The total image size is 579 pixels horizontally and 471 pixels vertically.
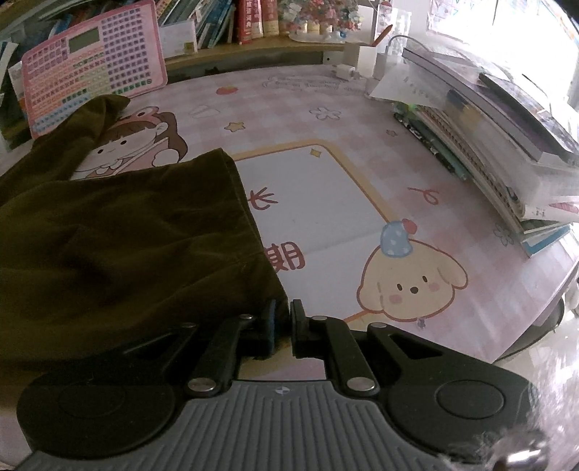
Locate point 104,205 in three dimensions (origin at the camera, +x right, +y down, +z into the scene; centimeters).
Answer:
(-14.7, -3.0, 18.9)

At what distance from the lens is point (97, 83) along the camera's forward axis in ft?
1.190

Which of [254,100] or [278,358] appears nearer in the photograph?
[278,358]

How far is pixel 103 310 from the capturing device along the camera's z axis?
5.61 inches

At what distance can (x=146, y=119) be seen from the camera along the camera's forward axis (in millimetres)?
343

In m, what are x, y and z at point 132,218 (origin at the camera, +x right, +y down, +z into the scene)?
(-0.110, -0.017, 0.181)

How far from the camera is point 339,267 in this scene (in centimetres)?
19.3

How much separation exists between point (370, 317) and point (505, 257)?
6.64 inches

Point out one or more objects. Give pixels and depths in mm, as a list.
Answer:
- mat [362, 120]: 333 mm

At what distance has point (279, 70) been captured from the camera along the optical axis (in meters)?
0.458

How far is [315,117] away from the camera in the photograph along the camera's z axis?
33.0 cm

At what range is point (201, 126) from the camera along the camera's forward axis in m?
0.316

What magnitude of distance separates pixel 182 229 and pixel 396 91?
32.4 centimetres

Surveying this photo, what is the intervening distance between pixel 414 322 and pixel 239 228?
0.137 metres

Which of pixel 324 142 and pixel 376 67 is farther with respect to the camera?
pixel 376 67

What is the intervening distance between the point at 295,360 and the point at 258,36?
0.678 metres

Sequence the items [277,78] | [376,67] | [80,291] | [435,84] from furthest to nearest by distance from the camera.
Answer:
[277,78] → [376,67] → [435,84] → [80,291]

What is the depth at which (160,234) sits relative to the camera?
0.580 feet
